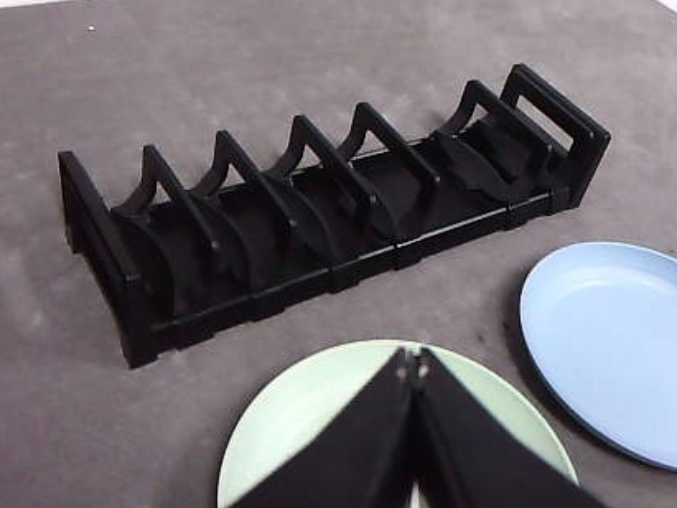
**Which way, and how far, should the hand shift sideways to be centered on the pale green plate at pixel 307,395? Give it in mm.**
That's 63 millimeters left.

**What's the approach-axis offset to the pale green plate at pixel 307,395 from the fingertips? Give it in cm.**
Approx. 26.7 centimeters.

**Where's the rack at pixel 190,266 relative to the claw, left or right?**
Left, I think.

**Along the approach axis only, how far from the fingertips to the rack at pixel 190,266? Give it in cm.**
Around 33.2 centimeters forward.

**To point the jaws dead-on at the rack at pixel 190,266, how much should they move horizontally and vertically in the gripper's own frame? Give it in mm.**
Shift 145 millimeters left and 126 millimeters down.

